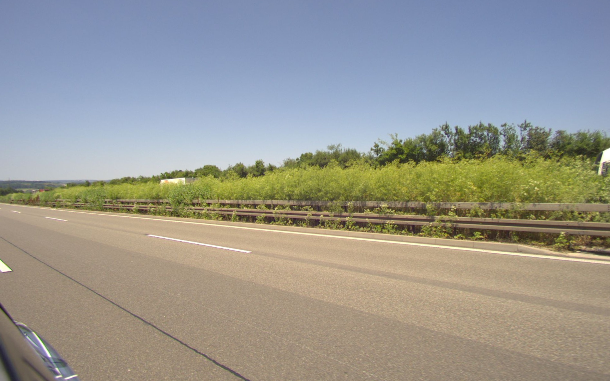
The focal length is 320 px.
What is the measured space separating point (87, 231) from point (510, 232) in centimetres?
1593

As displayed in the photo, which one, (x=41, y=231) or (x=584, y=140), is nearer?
(x=41, y=231)

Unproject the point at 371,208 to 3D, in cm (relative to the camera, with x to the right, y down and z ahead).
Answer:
(242, 65, 1173)

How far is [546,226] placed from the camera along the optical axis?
26.7 ft

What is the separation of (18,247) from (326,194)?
33.5 ft

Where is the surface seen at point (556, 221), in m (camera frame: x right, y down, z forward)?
(6.15, 0.75, 7.97)

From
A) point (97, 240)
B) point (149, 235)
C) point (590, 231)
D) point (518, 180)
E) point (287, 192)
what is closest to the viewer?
point (590, 231)

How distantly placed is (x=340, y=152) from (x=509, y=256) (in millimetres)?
37242

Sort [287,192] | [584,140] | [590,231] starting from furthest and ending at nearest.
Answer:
[584,140] → [287,192] → [590,231]

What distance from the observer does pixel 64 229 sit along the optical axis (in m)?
15.0

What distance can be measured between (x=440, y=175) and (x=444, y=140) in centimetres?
2712

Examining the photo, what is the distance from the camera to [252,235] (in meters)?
12.1

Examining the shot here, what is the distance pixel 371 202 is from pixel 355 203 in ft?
2.10

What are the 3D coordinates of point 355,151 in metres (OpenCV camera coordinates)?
(6.83, -5.10, 43.47)

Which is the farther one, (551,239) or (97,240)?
(97,240)

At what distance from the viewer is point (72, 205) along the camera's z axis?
118 ft

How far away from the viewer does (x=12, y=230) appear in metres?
14.9

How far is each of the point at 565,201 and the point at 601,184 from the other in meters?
1.60

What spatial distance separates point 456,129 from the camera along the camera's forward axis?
3351cm

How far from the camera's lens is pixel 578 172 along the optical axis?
862 centimetres

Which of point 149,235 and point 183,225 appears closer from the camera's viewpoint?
point 149,235

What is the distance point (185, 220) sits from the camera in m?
18.4

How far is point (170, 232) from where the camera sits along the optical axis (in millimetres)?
13458
